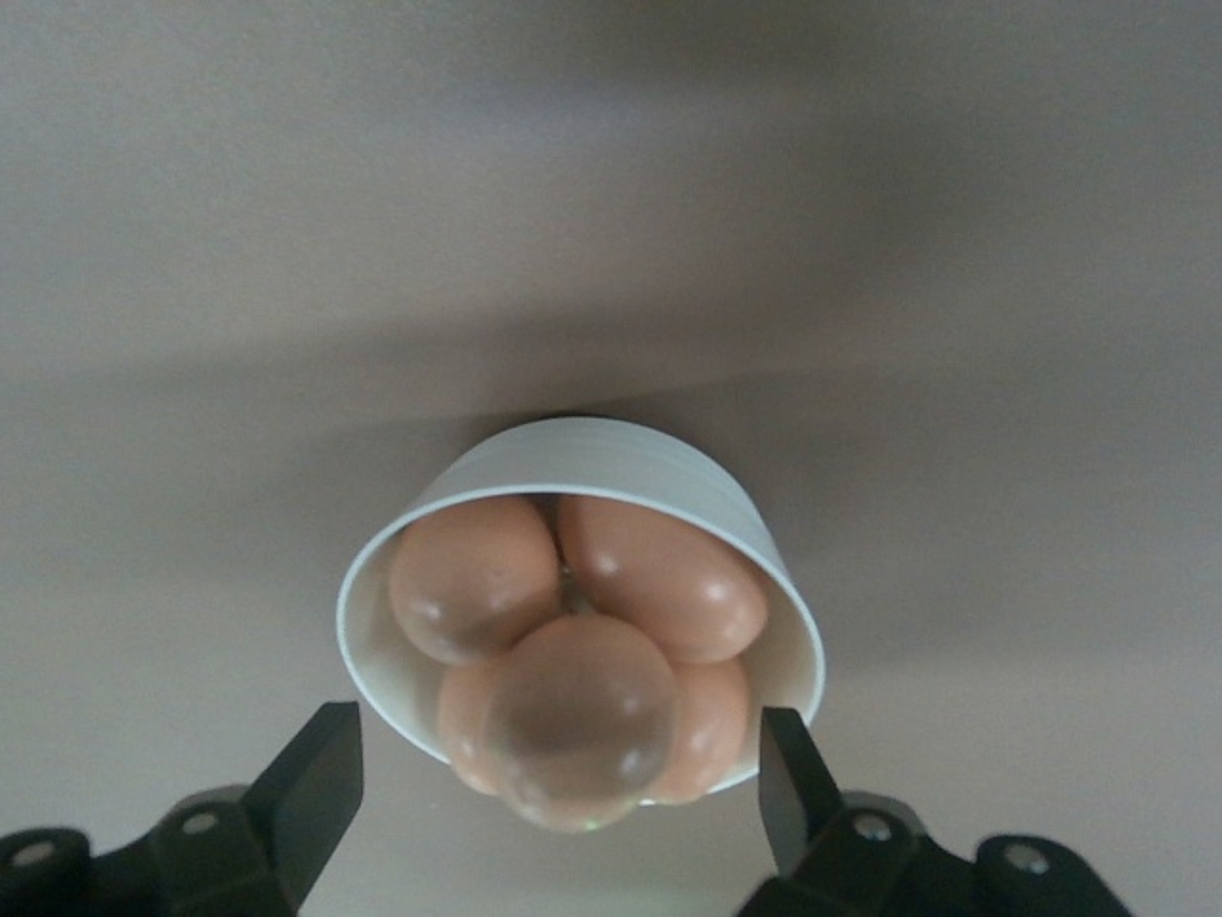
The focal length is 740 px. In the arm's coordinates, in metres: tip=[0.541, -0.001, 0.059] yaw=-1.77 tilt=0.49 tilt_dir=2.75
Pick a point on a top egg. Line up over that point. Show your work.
Top egg: at (579, 711)
Going straight down, the gripper lands at: (567, 730)
Gap right in the picture ≈ 0.004 m
Gap up in the picture ≈ 0.013 m
Picture right, in the arm's axes = (cos(yaw), sin(yaw)) = (cos(-1.77), sin(-1.77)) = (-0.198, -0.980)
Picture up, in the arm's axes = (-sin(yaw), cos(yaw)) = (0.980, -0.198)
Move = gap right * picture right + gap up * picture up = 0.004 * (-0.198, -0.980) + 0.013 * (0.980, -0.198) = (0.012, -0.006) m
Target = tip + move = (0.541, -0.001) + (0.012, -0.006) = (0.553, -0.007) m
Length of the move = sqrt(0.012^2 + (-0.006)^2) = 0.013 m
Lined up to begin with (within 0.02 m)? 0.013 < 0.02, so yes
